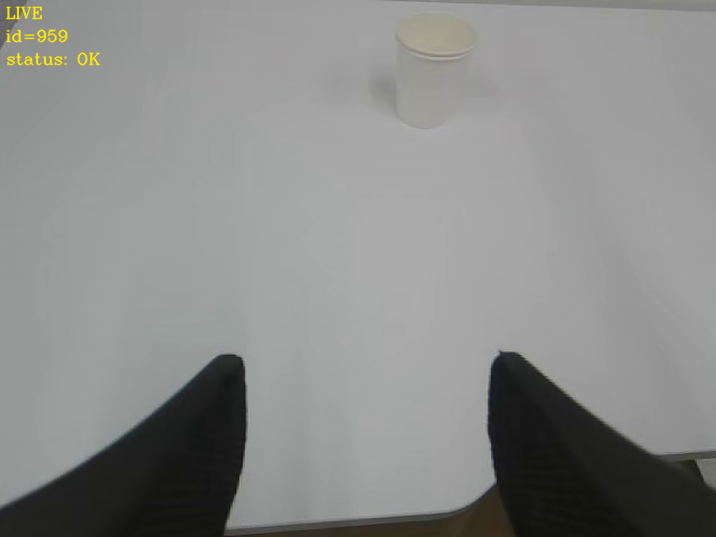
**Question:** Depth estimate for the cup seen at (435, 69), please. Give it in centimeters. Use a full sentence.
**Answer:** The range from the camera to the cup seen at (435, 69) is 49.2 centimeters.

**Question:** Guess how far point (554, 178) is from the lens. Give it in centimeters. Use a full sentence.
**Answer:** Relative to the camera, point (554, 178) sits at a depth of 51.4 centimeters.

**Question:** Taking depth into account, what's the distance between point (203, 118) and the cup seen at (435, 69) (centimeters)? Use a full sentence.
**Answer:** Taking depth into account, point (203, 118) and the cup seen at (435, 69) are 22.7 centimeters apart.

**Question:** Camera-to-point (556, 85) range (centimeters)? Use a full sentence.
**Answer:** The camera sees point (556, 85) at a depth of 61.1 centimeters.

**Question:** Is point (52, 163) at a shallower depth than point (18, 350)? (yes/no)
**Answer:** no

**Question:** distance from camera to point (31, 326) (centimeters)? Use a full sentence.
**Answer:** Relative to the camera, point (31, 326) sits at a depth of 38.4 centimeters.

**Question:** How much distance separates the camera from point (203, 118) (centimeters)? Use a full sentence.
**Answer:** The camera's distance to point (203, 118) comes out to 53.7 centimeters.

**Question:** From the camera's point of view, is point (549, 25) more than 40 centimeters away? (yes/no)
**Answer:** yes

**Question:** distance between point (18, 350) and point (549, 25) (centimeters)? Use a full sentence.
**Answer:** Measured in 3D, the distance from point (18, 350) to point (549, 25) is 66.4 centimeters.

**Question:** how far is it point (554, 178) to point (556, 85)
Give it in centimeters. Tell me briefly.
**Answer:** Straight-line distance, point (554, 178) to point (556, 85): 15.4 centimeters.

